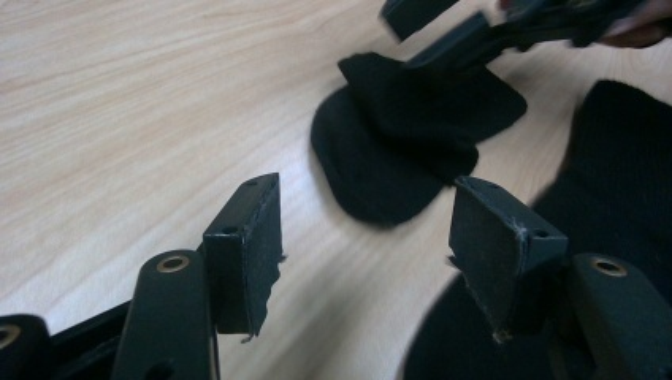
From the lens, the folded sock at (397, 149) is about 179 mm away.
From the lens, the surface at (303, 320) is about 127 mm away.
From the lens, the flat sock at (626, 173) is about 195 mm away.
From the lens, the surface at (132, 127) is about 159 mm away.
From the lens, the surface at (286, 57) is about 206 mm away.
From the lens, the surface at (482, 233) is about 84 mm away.
